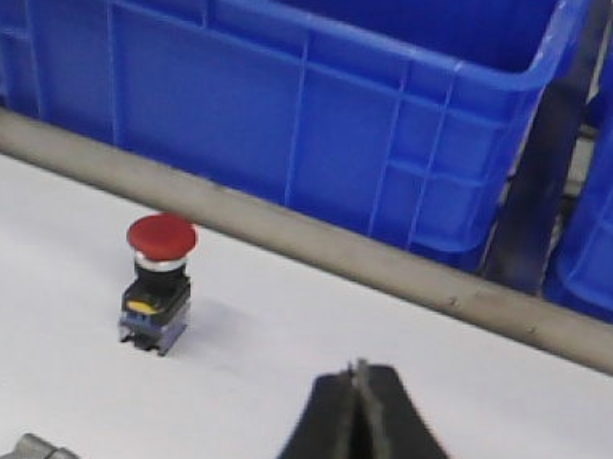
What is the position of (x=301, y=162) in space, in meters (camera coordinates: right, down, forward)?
(-0.003, -0.046, 0.538)

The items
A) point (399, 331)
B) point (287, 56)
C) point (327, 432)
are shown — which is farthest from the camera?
point (399, 331)

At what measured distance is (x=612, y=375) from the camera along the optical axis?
52.5 cm

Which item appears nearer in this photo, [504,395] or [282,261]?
[504,395]

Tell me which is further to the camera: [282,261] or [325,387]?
[282,261]

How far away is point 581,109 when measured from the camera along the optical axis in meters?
0.699

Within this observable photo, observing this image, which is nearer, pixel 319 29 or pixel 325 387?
pixel 325 387

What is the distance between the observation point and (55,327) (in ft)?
1.576

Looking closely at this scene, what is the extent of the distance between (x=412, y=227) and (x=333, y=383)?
42.9 cm

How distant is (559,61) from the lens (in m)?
0.464

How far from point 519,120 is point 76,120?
12.96 inches

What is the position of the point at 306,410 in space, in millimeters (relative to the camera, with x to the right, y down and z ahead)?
(0, 22, 99)

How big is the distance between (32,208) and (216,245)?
0.434 ft

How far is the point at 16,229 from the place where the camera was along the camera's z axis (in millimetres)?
550

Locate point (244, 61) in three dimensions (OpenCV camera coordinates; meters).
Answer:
(-0.040, -0.107, 0.504)

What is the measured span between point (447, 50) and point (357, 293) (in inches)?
12.65

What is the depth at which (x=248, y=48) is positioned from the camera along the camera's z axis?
49.3cm

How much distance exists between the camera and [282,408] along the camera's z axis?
0.455 m

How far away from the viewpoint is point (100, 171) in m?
0.599

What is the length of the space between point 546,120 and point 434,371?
29.1 centimetres

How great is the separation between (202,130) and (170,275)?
0.144 m

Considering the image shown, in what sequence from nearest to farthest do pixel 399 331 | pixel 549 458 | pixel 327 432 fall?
pixel 327 432 < pixel 549 458 < pixel 399 331

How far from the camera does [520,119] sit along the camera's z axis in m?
0.467
